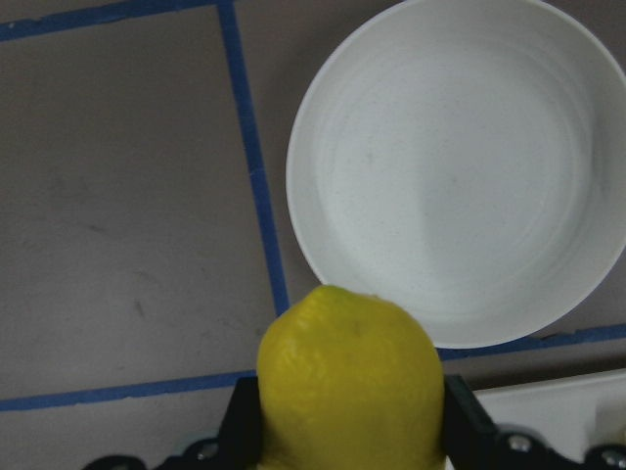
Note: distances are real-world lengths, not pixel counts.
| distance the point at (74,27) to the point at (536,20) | 261 millimeters |
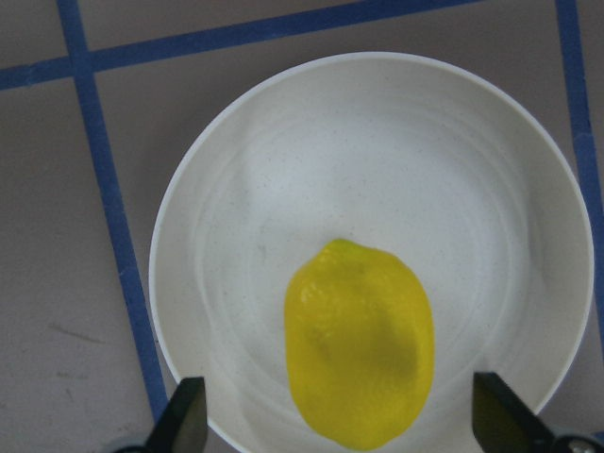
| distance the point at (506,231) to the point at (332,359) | 113 millimeters |
